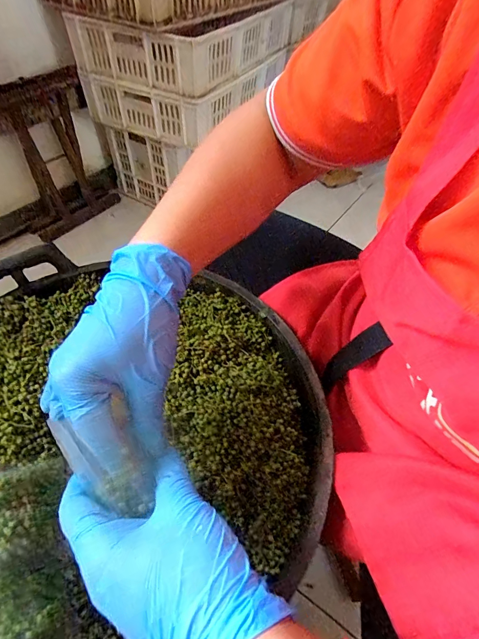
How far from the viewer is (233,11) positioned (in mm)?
930

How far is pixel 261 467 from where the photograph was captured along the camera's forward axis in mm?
356

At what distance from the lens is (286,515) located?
0.34m

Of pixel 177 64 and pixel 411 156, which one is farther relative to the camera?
pixel 177 64

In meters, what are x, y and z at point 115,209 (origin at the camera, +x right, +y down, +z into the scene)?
(-0.426, -0.375, 1.213)

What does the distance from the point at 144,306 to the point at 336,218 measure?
111.0cm

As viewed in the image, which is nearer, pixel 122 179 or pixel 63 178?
pixel 63 178

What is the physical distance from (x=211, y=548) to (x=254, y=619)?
0.04 m

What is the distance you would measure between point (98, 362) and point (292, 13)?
1.34 meters

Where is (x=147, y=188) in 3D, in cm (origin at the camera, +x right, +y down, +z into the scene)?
(-31.7, -44.3, 121.1)

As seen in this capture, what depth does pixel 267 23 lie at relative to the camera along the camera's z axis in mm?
1015

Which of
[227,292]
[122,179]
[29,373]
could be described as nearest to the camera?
[29,373]

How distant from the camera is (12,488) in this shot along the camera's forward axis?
0.981ft

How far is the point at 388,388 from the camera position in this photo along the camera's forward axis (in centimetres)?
32.7

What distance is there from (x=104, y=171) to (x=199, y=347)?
1142 mm

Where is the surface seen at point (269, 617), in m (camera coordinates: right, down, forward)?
(0.014, 0.136, 0.155)

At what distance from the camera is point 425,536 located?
26.8 centimetres

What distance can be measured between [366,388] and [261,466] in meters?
0.13

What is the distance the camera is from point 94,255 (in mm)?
1197

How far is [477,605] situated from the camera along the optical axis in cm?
22.6

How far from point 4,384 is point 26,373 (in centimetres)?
2.5

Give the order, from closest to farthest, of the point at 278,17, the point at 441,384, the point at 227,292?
the point at 441,384 < the point at 227,292 < the point at 278,17

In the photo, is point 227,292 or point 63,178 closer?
point 227,292
